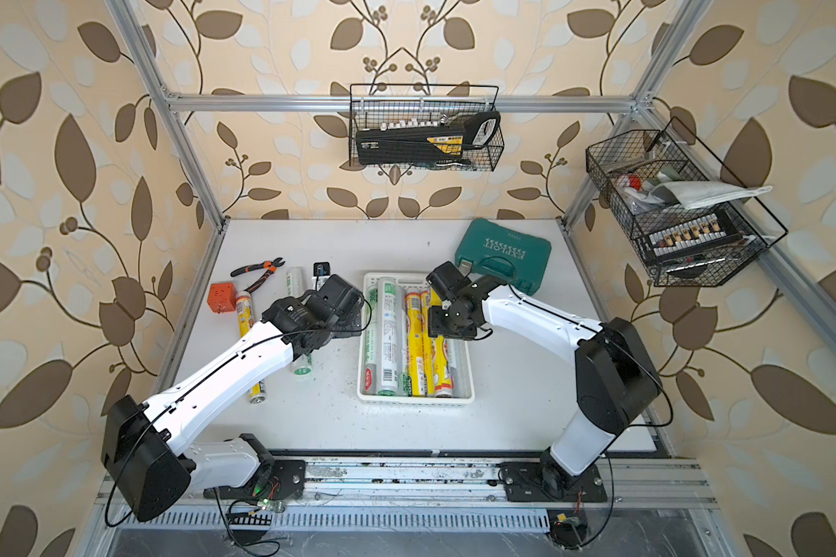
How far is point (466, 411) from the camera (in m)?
0.848
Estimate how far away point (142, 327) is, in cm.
88.6
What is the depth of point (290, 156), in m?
1.072
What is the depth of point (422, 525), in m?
0.711
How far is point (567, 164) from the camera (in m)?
1.093
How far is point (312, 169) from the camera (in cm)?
110.8
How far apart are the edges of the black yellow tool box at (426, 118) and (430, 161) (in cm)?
9.5
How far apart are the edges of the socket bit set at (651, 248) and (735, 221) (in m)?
0.127
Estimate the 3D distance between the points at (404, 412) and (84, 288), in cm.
70.9
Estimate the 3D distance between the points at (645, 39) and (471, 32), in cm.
39.3
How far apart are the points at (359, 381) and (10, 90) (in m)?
0.781
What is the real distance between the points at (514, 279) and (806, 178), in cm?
55.5
